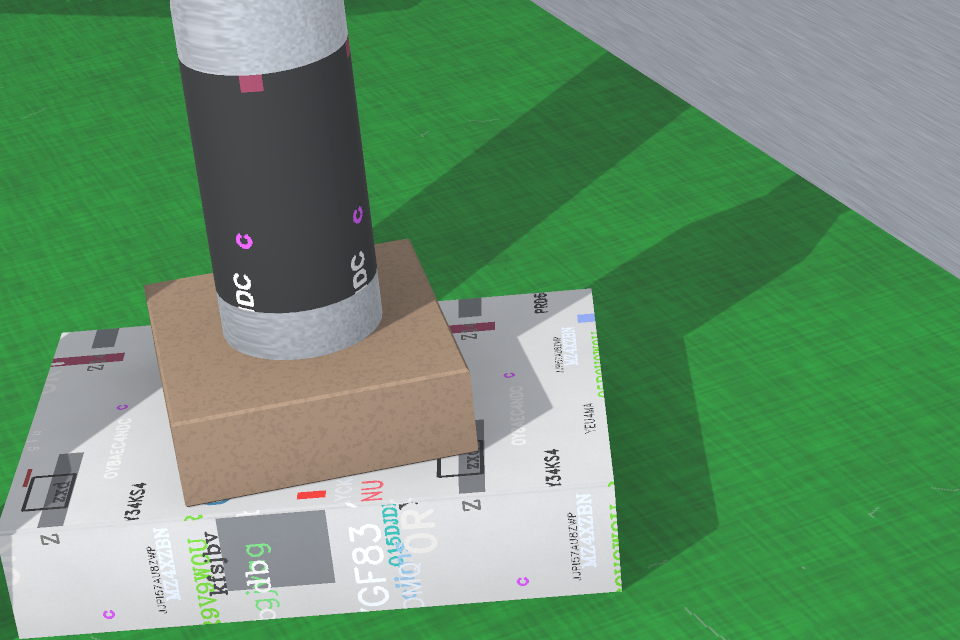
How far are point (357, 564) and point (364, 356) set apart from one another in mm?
58

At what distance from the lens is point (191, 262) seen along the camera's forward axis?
838mm

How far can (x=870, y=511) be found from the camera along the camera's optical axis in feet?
2.129

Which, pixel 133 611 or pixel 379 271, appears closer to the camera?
pixel 133 611

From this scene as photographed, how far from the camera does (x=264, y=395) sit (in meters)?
0.613

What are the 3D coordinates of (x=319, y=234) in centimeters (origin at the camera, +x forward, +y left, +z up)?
(61.4, 4.4, 2.3)

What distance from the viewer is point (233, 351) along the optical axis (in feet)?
2.091

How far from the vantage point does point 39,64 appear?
104.1 cm

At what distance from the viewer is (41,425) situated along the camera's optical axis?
26.18 inches

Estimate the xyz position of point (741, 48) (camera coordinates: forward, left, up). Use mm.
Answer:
(3094, -362, 376)

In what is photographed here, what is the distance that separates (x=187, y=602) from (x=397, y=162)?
0.316 m

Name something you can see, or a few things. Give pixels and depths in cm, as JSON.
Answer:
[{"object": "box", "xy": [313, 400], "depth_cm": 61.0}]

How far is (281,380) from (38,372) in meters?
0.180

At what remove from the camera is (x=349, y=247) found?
62.2 centimetres

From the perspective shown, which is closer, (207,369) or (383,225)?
(207,369)

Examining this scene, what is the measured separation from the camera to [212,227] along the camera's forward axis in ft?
2.040

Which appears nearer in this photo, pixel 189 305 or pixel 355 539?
pixel 355 539

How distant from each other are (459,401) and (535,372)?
0.171 feet
